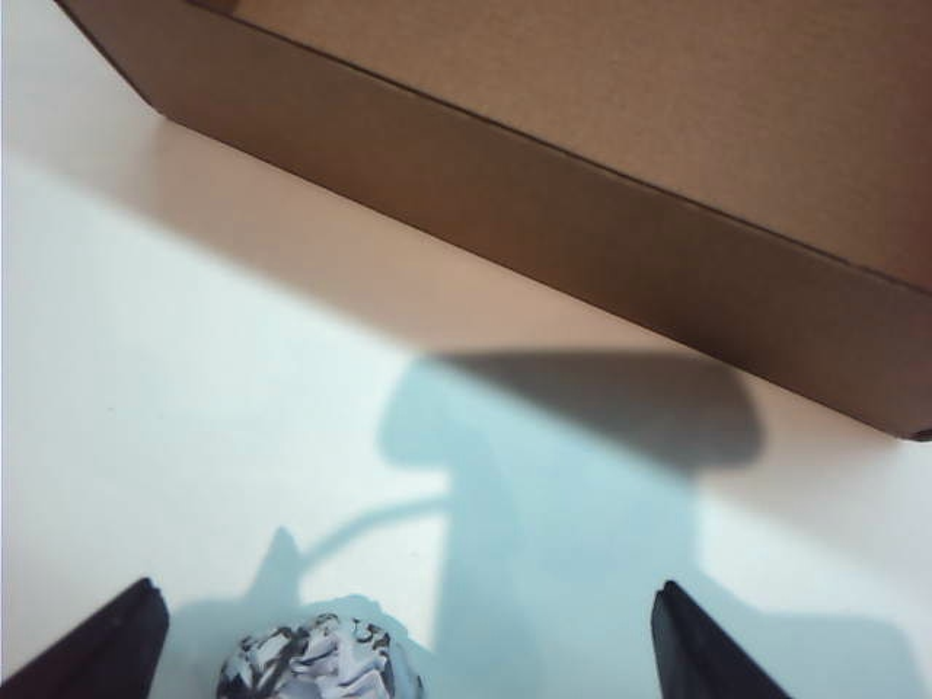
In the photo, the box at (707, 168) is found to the right of the gripper.
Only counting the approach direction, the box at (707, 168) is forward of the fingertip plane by 10 centimetres.
